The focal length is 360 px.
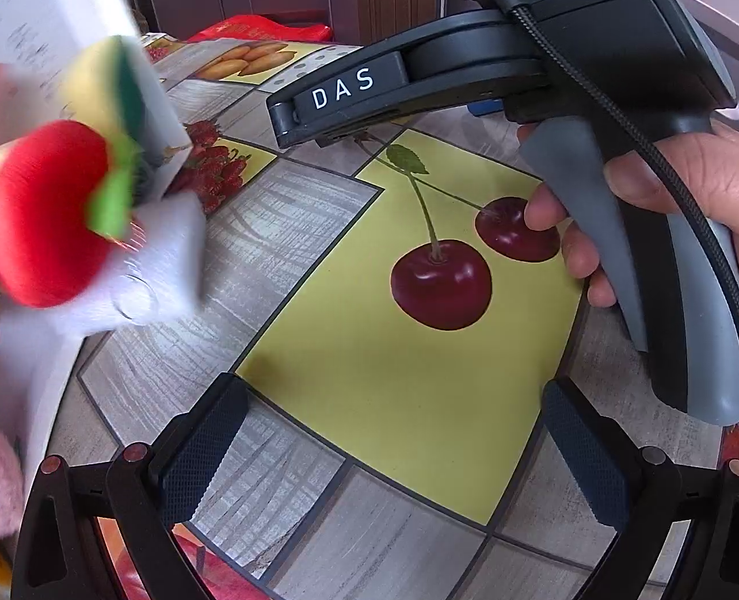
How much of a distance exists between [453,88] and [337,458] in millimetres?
107

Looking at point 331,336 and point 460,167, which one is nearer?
point 331,336

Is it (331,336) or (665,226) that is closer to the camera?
(665,226)

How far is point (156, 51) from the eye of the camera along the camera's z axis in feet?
1.161

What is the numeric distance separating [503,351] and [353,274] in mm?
64

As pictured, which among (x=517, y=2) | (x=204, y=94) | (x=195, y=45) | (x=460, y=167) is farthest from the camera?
(x=195, y=45)

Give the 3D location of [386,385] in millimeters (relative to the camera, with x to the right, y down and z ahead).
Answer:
(5, 28, 114)

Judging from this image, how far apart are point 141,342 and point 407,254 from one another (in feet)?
0.390

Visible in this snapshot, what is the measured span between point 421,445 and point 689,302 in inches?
3.66

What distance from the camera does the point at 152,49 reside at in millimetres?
355

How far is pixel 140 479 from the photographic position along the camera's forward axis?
0.189 ft

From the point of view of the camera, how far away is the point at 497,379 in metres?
0.112

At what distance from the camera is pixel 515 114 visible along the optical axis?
9.3 centimetres

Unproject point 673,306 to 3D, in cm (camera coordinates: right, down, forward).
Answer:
(9.0, 0.3, 7.7)

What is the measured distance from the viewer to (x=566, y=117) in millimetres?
80

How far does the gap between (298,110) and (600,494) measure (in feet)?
0.424

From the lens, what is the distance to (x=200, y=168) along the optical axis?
7.25 inches

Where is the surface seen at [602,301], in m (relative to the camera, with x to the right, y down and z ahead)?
(0.081, 0.001, 0.104)

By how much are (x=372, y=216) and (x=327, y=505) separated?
116mm

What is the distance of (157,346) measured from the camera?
0.415 feet

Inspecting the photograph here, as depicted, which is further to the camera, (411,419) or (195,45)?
(195,45)

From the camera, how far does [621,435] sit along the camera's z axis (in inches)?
2.64

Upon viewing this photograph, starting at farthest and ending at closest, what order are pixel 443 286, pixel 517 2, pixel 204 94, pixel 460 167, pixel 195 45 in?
1. pixel 195 45
2. pixel 204 94
3. pixel 460 167
4. pixel 443 286
5. pixel 517 2
